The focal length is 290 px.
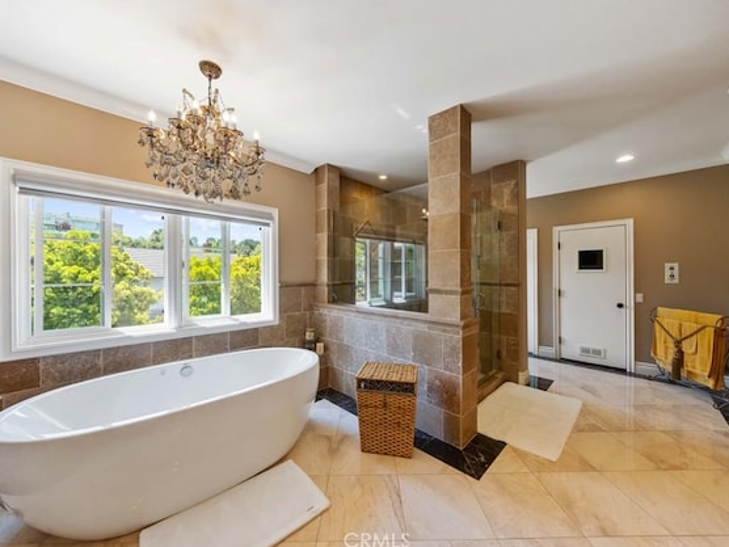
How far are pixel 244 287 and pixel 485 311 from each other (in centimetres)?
247

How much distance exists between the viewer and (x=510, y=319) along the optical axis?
3.16m

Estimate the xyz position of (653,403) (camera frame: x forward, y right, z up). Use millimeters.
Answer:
(2664, 2698, -1207)

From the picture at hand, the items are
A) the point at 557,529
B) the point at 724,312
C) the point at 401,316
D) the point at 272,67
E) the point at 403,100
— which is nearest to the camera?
the point at 557,529

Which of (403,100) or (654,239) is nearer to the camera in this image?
(403,100)

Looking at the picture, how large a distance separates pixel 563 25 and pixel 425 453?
2.57 m

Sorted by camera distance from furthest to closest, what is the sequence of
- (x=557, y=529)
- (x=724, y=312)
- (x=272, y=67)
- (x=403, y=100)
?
(x=724, y=312) > (x=403, y=100) > (x=272, y=67) > (x=557, y=529)

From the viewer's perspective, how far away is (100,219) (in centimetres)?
211

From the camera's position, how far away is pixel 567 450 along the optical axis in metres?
2.01

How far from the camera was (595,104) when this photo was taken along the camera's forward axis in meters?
1.99

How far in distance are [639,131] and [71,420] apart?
453 cm

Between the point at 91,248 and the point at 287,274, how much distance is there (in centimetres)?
150

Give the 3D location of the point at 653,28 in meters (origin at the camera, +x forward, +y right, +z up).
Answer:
(1.36, 1.38, 1.17)

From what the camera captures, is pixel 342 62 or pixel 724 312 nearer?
pixel 342 62

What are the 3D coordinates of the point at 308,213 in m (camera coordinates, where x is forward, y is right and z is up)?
(3.22, -0.61, 0.67)

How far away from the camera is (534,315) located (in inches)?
163

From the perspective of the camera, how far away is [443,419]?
6.99 ft

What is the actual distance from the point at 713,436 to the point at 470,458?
1.89m

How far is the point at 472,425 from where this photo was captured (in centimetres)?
218

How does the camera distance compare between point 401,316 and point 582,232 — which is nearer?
point 401,316

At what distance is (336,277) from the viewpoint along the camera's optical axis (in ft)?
10.7

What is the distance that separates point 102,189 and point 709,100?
4.16 m

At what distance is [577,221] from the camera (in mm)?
3767
